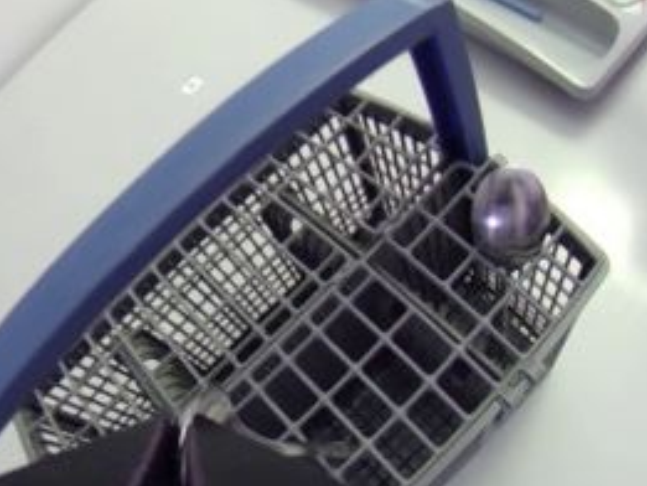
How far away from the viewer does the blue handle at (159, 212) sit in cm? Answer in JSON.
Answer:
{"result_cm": 12.0}
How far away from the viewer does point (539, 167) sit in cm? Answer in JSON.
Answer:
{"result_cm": 34.8}
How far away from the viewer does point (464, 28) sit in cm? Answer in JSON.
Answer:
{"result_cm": 40.4}
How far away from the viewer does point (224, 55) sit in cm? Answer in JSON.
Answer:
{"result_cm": 47.8}
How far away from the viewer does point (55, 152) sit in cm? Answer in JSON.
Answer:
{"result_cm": 48.1}
